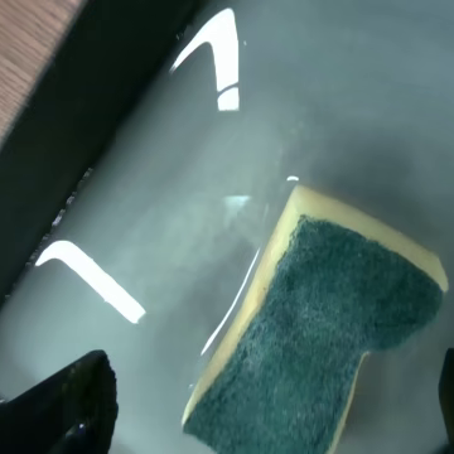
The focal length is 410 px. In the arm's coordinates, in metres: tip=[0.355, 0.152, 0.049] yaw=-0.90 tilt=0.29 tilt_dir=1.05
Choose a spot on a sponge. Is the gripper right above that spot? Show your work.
Sponge: at (348, 285)
Spot straight below the gripper: (285, 319)
Gap right in the picture ≈ 0.018 m
Gap up in the picture ≈ 0.013 m
Picture right, in the arm's axes = (cos(yaw), sin(yaw)) = (cos(-0.90), sin(-0.90)) = (0.622, -0.783)
Picture up, in the arm's axes = (-sin(yaw), cos(yaw)) = (0.783, 0.622)
Move = gap right × picture right + gap up × picture up = 0.018 × (0.622, -0.783) + 0.013 × (0.783, 0.622) = (0.021, -0.006) m
New position = tip + move = (0.355, 0.152) + (0.021, -0.006) = (0.376, 0.146) m
Distance to move = √(0.021² + (-0.006)²) = 0.022 m
Lined up (within 0.02 m)? 0.022 ≥ 0.02, so no
